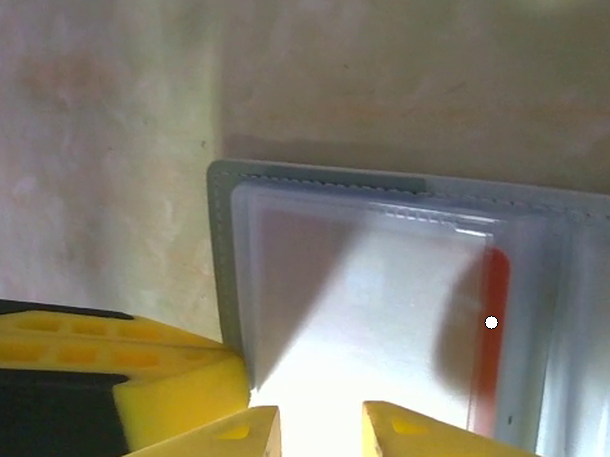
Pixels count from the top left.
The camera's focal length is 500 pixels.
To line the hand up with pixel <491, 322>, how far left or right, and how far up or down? The planar move that aligns the end effector with pixel <491, 322> is 2.8 centimeters right and 2.4 centimeters up.
